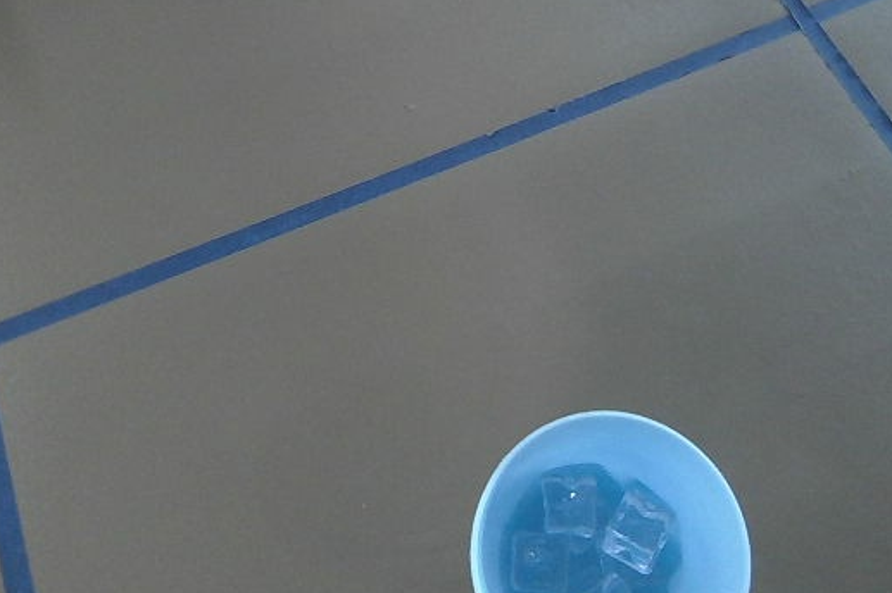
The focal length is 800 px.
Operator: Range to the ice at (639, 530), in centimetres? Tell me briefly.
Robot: From the lens, the ice at (639, 530) is about 27.1 cm away.
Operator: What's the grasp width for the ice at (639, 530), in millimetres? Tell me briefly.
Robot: The ice at (639, 530) is approximately 19 mm in width.
